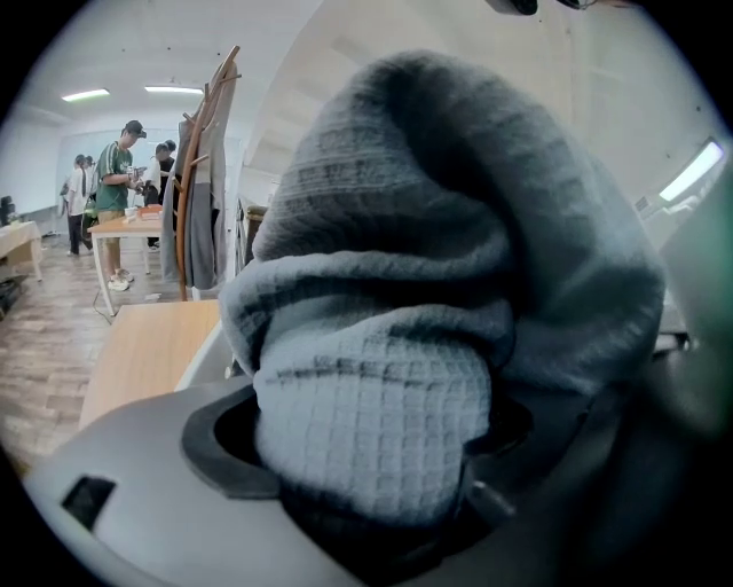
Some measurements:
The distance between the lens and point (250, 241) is 52.8 cm.
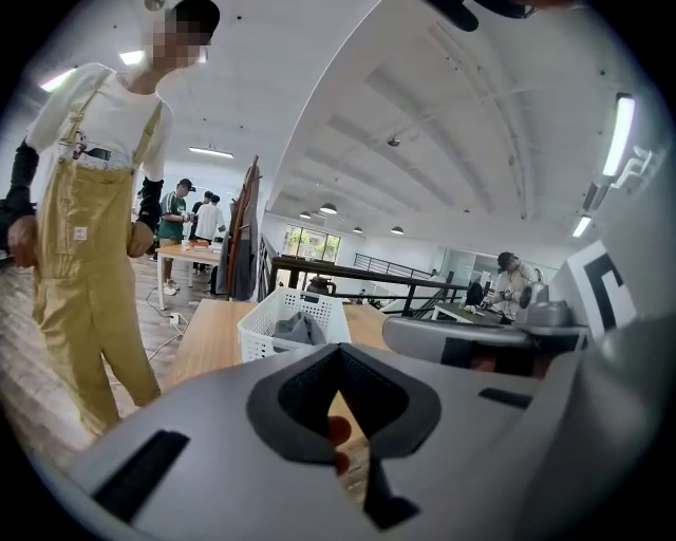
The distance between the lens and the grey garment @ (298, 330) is 43.6 cm.
